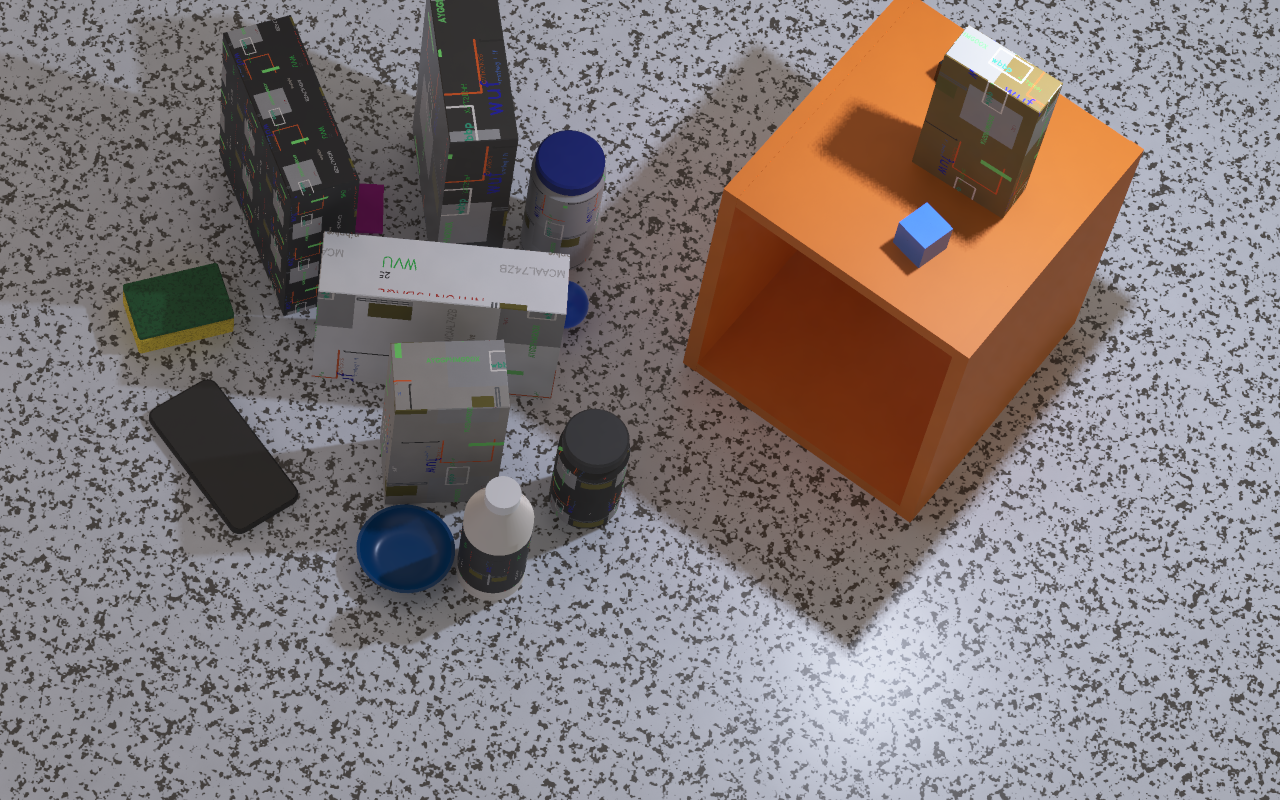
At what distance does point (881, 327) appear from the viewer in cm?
370.0

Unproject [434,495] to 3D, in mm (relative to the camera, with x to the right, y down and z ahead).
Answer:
(-177, 82, 3572)

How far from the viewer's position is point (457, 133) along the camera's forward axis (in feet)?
11.46

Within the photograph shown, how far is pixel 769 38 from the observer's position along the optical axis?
3853 millimetres

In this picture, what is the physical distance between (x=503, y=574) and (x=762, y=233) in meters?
0.37

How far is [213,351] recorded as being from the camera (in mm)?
3633

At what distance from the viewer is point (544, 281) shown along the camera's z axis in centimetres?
352.5

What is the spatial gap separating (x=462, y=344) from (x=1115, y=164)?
0.57 m

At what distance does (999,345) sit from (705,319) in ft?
0.92

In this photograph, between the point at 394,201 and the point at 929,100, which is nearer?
the point at 929,100

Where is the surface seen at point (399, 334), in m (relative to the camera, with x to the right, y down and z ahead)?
(-0.206, -0.056, 3.556)

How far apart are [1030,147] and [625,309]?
0.49 meters

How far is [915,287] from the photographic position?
339.4 cm

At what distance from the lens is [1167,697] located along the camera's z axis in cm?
357.0

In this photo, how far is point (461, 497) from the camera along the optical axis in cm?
358.0

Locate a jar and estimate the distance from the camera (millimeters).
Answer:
(564, 196), 3595 millimeters
